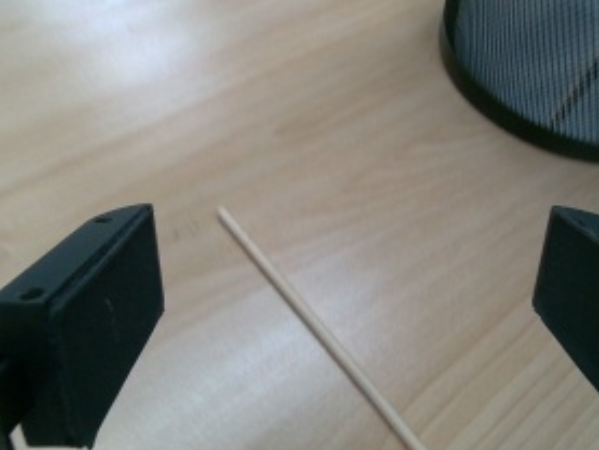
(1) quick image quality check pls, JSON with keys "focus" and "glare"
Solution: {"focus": "slightly soft", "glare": "bright reflection on the table at upper left"}
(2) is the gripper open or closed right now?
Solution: Open, jaws wide apart
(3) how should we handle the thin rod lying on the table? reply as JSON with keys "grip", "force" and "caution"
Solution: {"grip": "close the jaws across its narrow width, near the middle", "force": "light", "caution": "it may roll or snap if pressed too hard"}
(4) What distance separates the point at (139, 91) from the camera, in m? Tell me briefly.
Solution: Approximately 0.295 meters.
(5) What is the distance between the camera and the thin wooden stick at (338, 358), in m? Tell me briefly.
Solution: 0.212 meters, roughly.
(6) Camera distance of the point at (221, 55), in m? Answer in a sentence.
Solution: That's 0.316 meters.
(7) The point at (59, 381) further away than the point at (72, 72)?
Solution: nope
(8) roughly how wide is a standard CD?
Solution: A standard CD is about 12 cm across.
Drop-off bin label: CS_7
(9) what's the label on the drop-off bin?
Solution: The drop-off bin label is CS_7.
